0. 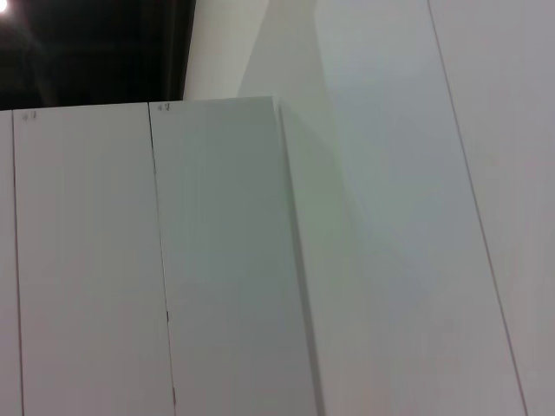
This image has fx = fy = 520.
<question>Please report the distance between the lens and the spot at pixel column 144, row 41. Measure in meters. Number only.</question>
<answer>4.02</answer>
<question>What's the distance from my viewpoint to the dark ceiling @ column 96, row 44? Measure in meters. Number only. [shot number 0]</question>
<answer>4.01</answer>
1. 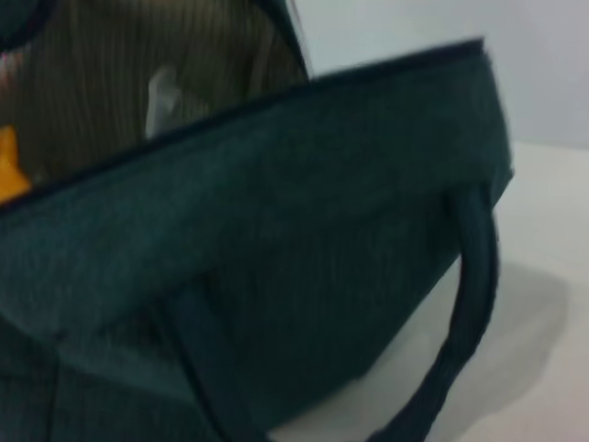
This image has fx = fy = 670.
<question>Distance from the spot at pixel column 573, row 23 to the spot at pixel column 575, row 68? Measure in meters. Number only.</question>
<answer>0.03</answer>
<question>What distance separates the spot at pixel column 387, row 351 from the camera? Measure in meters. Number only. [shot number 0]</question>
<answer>0.89</answer>
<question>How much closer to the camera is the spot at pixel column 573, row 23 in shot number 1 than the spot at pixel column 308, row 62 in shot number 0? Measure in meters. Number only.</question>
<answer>0.71</answer>
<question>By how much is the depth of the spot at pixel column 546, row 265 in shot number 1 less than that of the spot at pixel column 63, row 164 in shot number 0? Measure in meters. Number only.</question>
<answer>1.09</answer>
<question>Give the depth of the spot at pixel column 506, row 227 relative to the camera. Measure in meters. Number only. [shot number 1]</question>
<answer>0.41</answer>
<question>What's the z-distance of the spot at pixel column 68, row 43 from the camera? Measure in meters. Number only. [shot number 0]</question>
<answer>3.98</answer>
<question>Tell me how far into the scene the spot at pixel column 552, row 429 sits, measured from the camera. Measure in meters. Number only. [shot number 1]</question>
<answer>0.27</answer>
